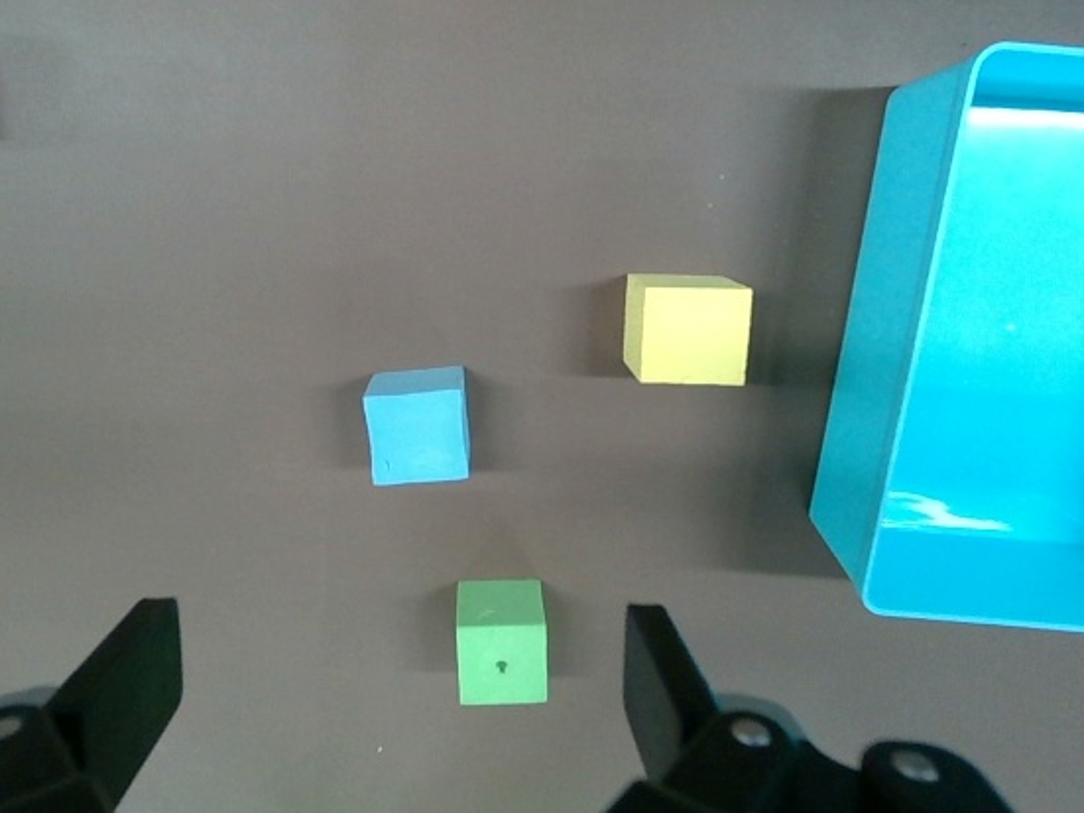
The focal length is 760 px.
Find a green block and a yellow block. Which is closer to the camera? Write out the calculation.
Green block: pixel (498, 642), depth ≈ 51.2 cm
Yellow block: pixel (689, 331), depth ≈ 45.4 cm
Depths: 45.4 < 51.2
Closer to the camera: yellow block
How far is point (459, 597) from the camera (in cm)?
54.2
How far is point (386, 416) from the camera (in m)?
0.470
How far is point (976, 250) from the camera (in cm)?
49.6
